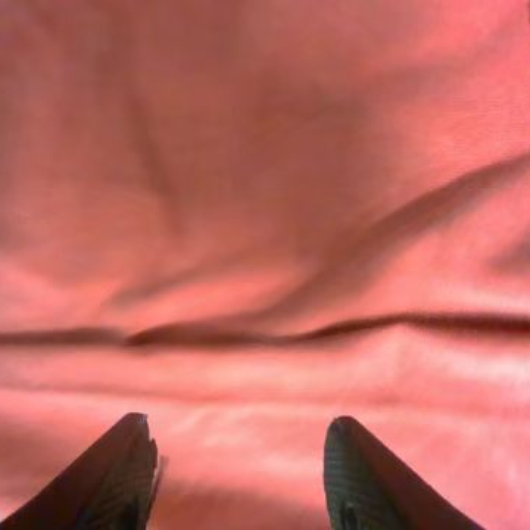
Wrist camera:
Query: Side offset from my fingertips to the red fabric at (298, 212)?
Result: Right by 0.018m
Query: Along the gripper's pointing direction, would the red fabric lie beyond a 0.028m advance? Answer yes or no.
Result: Yes
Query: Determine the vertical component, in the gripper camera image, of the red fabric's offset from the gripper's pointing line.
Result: Up by 0.025m
